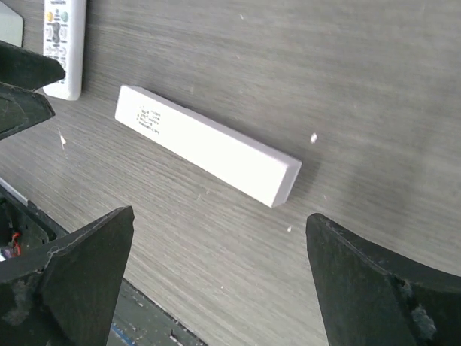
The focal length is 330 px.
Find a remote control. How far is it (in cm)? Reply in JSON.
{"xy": [64, 18], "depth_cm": 29.1}
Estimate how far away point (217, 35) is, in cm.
23.0
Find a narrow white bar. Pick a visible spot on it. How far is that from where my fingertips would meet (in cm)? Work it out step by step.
Where the fingertips would meet: pixel (217, 218), depth ≈ 14.9 cm
Narrow white bar: pixel (250, 165), depth ≈ 20.2 cm
Forward = object depth - fingertip depth = 20.2 - 14.9 = 5.3 cm
Right of the fingertips ≈ 1.9 cm
Down from the fingertips ≈ -2.7 cm
Straight-line distance = √(forward² + right² + down²) = √(5.3² + 1.9² + (-2.7)²) = 6.2 cm
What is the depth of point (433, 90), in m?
0.165
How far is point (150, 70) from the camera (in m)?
0.270
